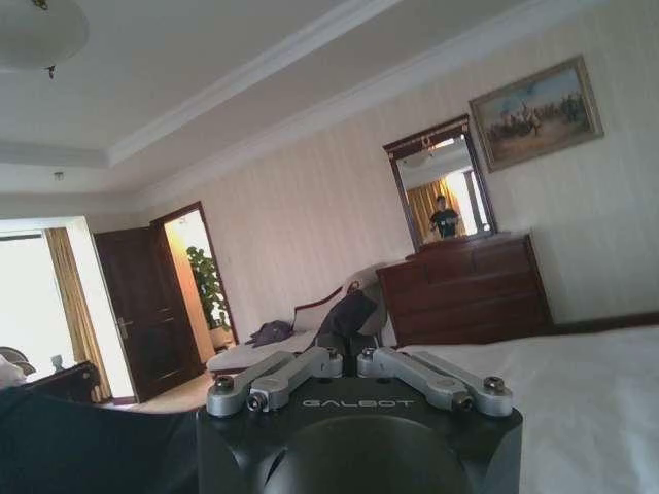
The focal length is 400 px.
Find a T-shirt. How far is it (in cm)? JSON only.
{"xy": [440, 218], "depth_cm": 344.1}
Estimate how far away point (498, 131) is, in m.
3.149
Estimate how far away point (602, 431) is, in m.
0.815
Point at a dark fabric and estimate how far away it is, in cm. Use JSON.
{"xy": [273, 331], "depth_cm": 409.0}
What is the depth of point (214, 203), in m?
4.672
